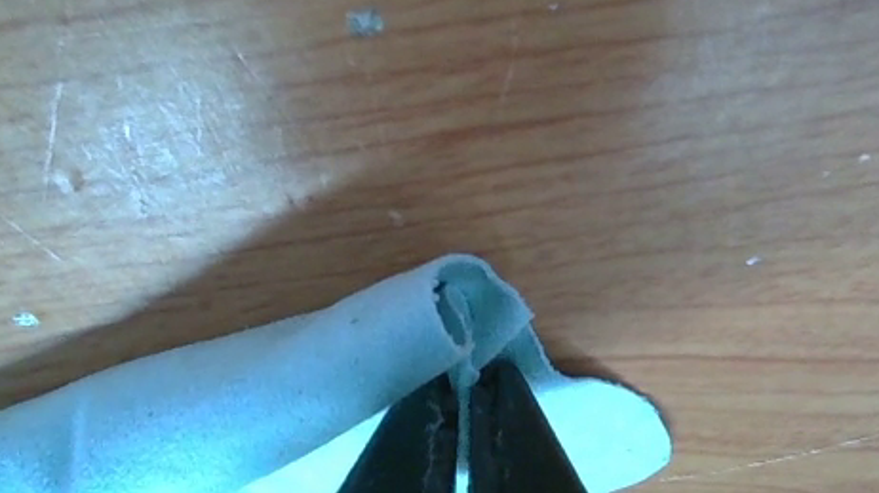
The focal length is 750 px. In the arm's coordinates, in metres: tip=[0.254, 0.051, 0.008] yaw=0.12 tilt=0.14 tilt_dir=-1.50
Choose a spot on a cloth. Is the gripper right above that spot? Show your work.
Cloth: at (155, 480)
Where the gripper would land: (467, 380)
Gap right in the image ≈ -0.039 m
Gap up in the image ≈ -0.006 m
Image right, in the arm's axes = (cos(yaw), sin(yaw)) = (cos(0.12), sin(0.12)) = (0.993, 0.120)
Image up, in the arm's axes = (-sin(yaw), cos(yaw)) = (-0.120, 0.993)
Move = gap right × image right + gap up × image up = -0.039 × (0.993, 0.120) + (-0.006) × (-0.120, 0.993) = (-0.038, -0.011) m
Goal = tip + move = (0.254, 0.051) + (-0.038, -0.011) = (0.216, 0.040) m
Distance to move = √((-0.038)² + (-0.011)²) = 0.040 m
Lined up (within 0.02 m)? 0.040 ≥ 0.02, so no
